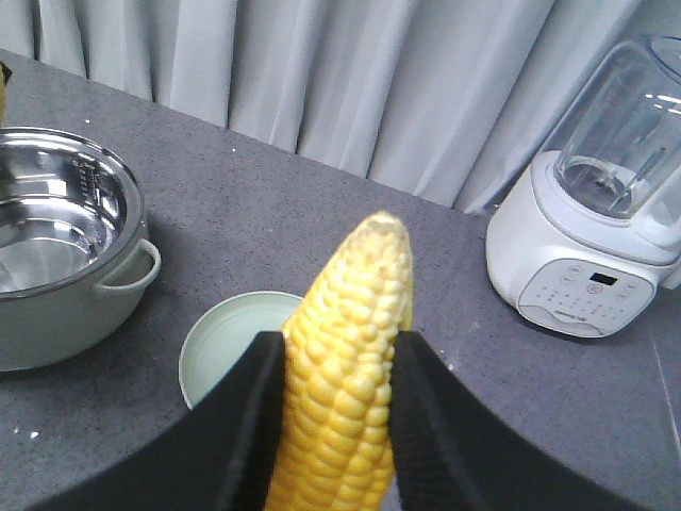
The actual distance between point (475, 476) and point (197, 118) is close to 884 millimeters.
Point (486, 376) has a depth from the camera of 656 millimeters.
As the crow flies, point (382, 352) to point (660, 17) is 711 millimeters.
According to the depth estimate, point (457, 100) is 767 millimeters from the camera.
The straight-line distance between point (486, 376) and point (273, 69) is 538 millimeters.
